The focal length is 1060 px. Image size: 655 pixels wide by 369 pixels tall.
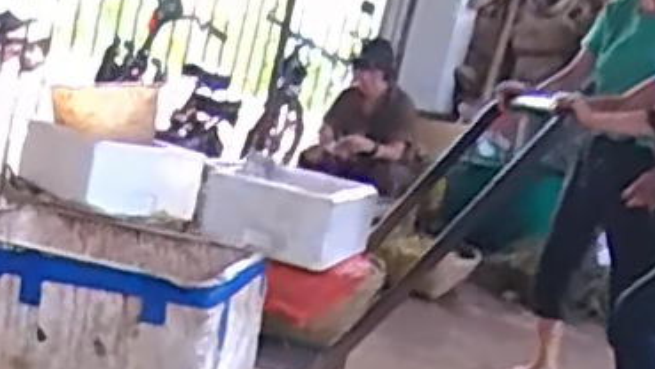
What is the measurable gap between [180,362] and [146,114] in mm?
1273

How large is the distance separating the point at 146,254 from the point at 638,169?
4.178ft

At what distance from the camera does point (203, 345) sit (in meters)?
1.61

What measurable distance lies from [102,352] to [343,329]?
781 mm

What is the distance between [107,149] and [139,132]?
441 mm

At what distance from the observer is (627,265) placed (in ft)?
9.06

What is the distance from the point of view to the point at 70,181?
8.383ft

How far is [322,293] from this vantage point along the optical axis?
7.500 ft

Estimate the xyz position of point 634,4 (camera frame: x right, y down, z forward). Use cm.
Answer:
(74.2, -44.3, 277.0)

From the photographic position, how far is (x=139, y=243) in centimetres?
205.9

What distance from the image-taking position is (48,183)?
264.1 centimetres

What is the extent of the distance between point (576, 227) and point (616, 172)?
0.23 m

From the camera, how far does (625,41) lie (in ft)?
9.17

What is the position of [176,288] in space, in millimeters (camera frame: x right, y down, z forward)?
(-229, 158, 1602)

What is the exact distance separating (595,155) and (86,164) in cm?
130.3

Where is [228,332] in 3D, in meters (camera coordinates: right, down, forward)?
(-0.159, 0.236, 1.691)

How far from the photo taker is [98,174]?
2426 mm

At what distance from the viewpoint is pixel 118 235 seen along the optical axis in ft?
6.73
